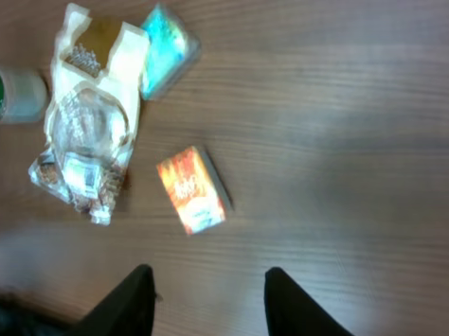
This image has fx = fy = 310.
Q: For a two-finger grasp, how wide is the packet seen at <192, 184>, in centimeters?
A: 5 centimeters.
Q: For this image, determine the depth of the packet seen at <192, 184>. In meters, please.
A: 0.31 meters.
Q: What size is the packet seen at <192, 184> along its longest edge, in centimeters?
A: 8 centimeters.
